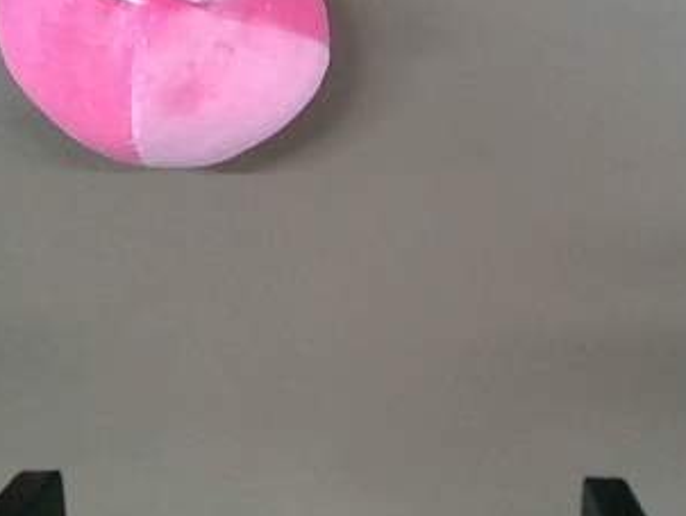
- I'd like the distance from the camera to point column 310, row 19. (Unit: millimetres) Just the number.
= 496
- Please report the distance between the lens and point column 1, row 242. (Unit: millimetres) Just the number.
= 619
- How far back from the lens is point column 387, row 210, in millimetres? Just the number.
= 600
- Report the depth value at point column 116, row 444. (Unit: millimetres) Just the number.
= 656
- Estimate the camera's range to point column 144, row 171. (Unit: millimetres) Just the number.
= 601
- Let me know the depth of point column 448, row 380. (Unit: millimetres) Just the number.
= 630
- Give me the range from the camera to point column 503, row 373. (Unit: millimetres) Just the number.
= 627
